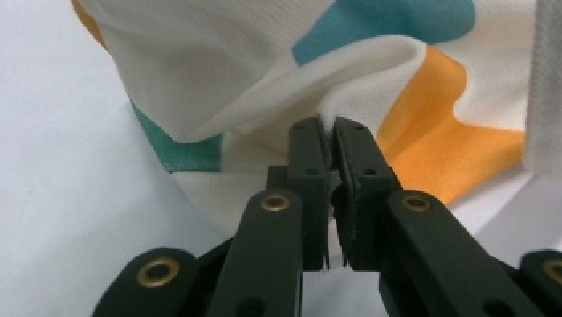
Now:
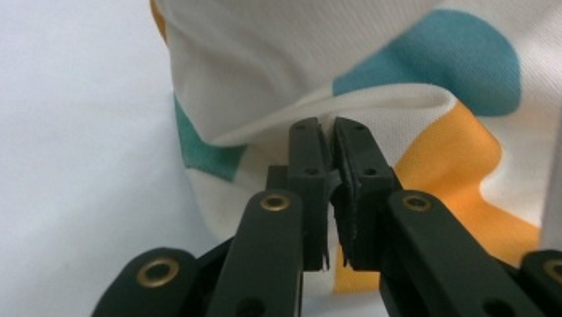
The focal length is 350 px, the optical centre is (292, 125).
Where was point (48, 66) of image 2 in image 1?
[8, 32]
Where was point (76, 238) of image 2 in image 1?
[40, 175]
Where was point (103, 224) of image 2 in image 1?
[65, 162]
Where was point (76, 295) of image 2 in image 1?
[42, 221]
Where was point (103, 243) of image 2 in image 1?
[65, 178]
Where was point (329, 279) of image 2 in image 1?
hidden
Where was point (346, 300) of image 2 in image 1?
hidden
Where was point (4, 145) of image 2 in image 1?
out of view
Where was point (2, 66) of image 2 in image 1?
out of view
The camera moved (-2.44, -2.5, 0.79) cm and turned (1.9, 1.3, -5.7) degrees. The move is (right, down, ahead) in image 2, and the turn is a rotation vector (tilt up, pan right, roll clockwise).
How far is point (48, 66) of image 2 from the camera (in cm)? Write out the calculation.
Same point in image 1: (8, 32)
Lens distortion: small
Without the rotation = (8, 32) rotated by (-1.9, -1.3, 5.7) degrees = (8, 14)
Shift in y = 14 - 66 = -52 px
Pixels from centre = 14 - 125 = -111 px
Depth = (focal length · move down - pixels from centre · move ahead) / shift = (350 · (-2.5) - (-111) · 0.79) / (-52) = (-875 - (-87.69)) / (-52) = -787.31 / (-52) = 15.1 cm
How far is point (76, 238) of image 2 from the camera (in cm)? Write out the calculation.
Same point in image 1: (40, 175)
Lens distortion: small
Without the rotation = (40, 175) rotated by (-1.9, -1.3, 5.7) degrees = (22, 162)
Shift in y = 162 - 238 = -76 px
Pixels from centre = 162 - 125 = 37 px
Depth = (focal length · move down - pixels from centre · move ahead) / shift = (350 · (-2.5) - 37 · 0.79) / (-76) = (-875 - 29.23) / (-76) = -904.23 / (-76) = 11.9 cm
